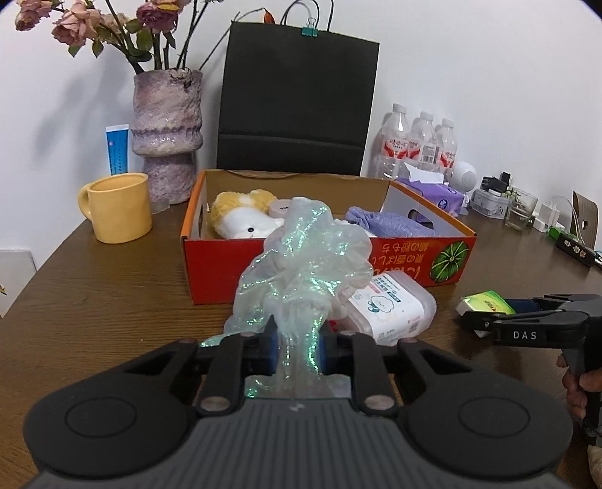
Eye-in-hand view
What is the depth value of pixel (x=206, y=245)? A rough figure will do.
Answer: 22 centimetres from the camera.
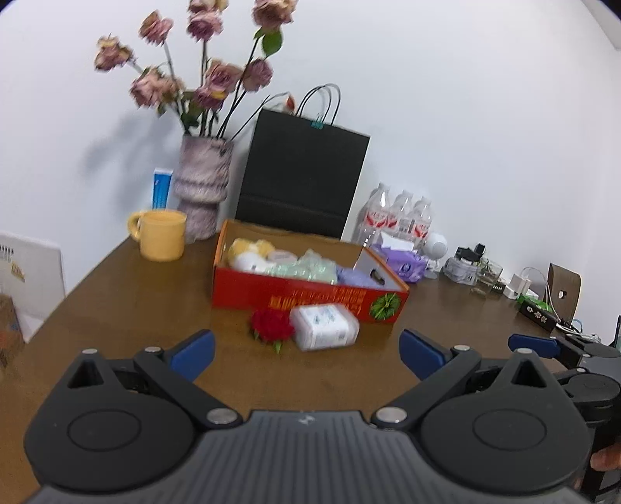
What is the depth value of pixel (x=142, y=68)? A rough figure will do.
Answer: 54 centimetres from the camera.
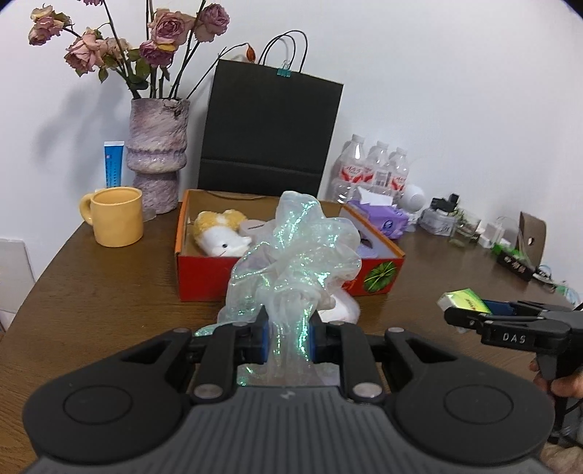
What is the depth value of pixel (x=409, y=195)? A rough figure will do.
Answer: 71 centimetres from the camera.
